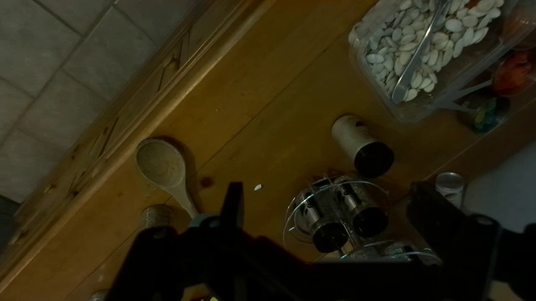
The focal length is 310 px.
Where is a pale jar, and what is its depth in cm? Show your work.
Pixel: (351, 134)
Edges: (339, 117), (384, 173)
Size in the image = √((384 − 339)² + (173 − 117)²) = 72 px
Actual size ≈ 9.6 cm
Depth = focal length × actual size ÷ size in the image = 310 × 9.6 ÷ 72 = 41.3 cm
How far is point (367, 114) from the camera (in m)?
0.430
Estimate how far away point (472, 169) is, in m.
0.547
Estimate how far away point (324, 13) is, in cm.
33.8
